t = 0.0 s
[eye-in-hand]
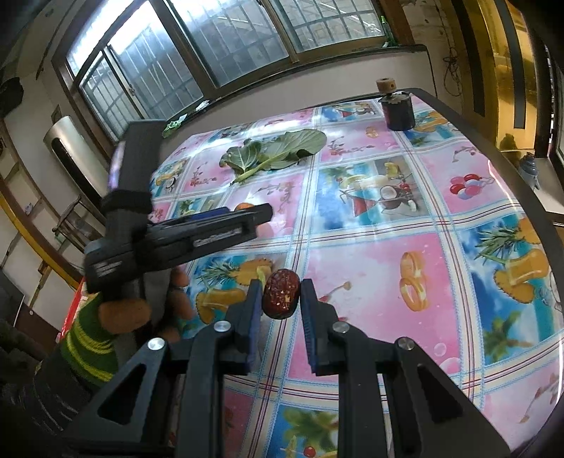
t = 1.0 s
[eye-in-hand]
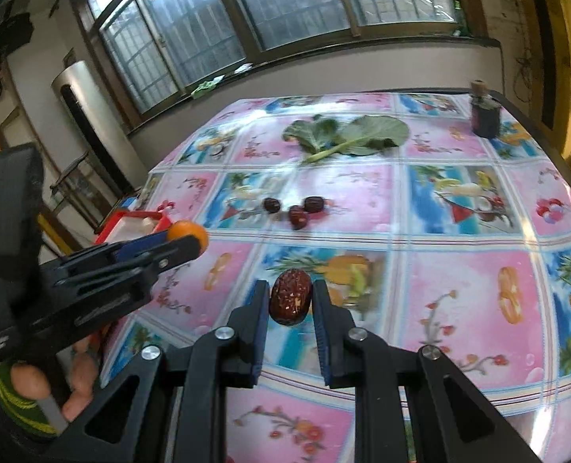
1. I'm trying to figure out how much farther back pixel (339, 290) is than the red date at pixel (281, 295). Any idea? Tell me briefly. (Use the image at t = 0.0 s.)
The range offset of pixel (339, 290) beyond the red date at pixel (281, 295) is 5.9 centimeters.
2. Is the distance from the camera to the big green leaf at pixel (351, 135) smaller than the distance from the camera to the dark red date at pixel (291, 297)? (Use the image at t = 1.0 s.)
no
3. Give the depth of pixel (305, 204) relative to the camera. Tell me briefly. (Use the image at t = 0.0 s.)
Seen from the camera, pixel (305, 204) lies at a depth of 26.4 centimeters.
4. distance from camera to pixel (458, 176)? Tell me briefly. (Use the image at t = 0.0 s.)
The range from the camera to pixel (458, 176) is 18.2 centimeters.
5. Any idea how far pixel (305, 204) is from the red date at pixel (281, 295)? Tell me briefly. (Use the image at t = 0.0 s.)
The Euclidean distance from pixel (305, 204) to the red date at pixel (281, 295) measures 16.9 centimeters.
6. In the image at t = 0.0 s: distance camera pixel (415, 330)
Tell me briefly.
The distance between the lens and pixel (415, 330) is 11.9 centimeters.
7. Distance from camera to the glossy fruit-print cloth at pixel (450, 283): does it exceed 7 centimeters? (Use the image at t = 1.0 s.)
yes
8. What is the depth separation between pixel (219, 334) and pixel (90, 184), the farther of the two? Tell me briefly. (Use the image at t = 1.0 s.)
The camera's distance to pixel (90, 184) is greater than its distance to pixel (219, 334) by 130.7 centimeters.
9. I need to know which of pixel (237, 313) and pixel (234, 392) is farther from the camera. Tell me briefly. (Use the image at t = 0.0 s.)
Between pixel (237, 313) and pixel (234, 392), the greater distance from the camera belongs to pixel (234, 392).
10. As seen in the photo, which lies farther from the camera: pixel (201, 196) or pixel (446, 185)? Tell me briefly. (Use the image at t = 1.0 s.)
Between pixel (201, 196) and pixel (446, 185), the greater distance from the camera belongs to pixel (201, 196).
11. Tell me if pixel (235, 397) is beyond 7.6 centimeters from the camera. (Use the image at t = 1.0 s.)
yes
